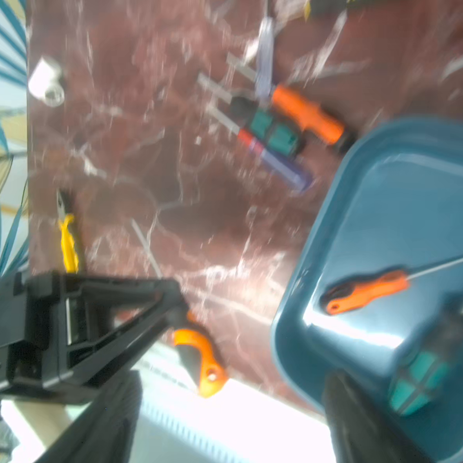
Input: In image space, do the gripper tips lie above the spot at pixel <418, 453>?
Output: yes
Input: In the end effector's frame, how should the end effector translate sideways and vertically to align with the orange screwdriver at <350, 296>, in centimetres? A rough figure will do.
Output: 12 centimetres right, then 8 centimetres down
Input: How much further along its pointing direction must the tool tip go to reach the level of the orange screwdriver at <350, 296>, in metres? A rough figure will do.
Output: 0.14 metres
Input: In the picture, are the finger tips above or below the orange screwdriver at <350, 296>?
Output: below
